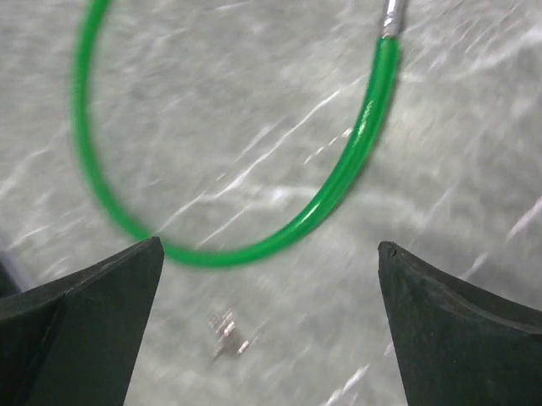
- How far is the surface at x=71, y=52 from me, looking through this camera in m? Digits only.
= 0.328
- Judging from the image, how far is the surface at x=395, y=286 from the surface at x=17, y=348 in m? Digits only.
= 0.104
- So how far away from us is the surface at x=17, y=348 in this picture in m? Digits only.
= 0.070
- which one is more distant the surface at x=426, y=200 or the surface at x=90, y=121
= surface at x=90, y=121
